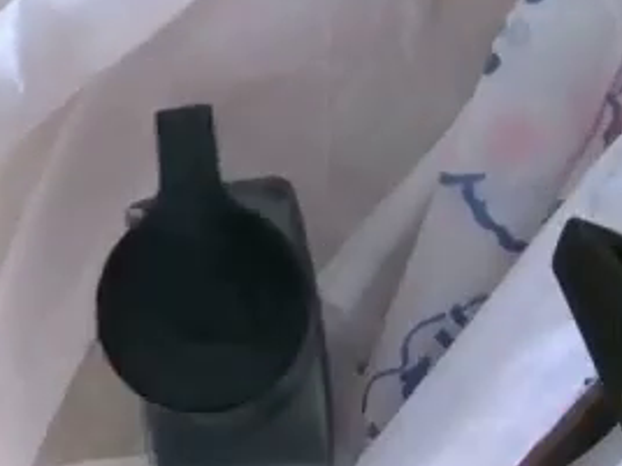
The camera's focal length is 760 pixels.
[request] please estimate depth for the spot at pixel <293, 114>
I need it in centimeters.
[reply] 23.9 cm
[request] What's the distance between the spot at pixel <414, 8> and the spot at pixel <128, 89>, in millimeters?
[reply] 90 mm
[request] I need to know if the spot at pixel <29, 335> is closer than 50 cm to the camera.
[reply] yes
